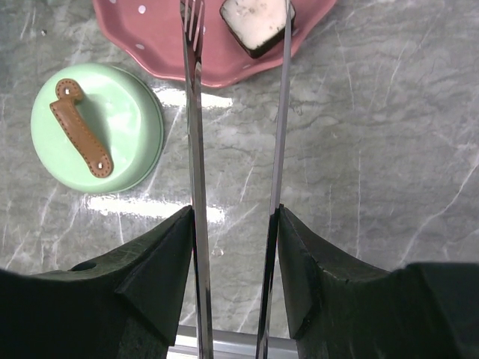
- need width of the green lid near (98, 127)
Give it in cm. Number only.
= 10.8
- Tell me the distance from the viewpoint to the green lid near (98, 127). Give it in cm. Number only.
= 22.9
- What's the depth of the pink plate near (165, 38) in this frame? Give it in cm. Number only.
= 23.2
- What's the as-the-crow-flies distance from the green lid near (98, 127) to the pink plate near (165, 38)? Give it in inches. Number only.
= 3.5
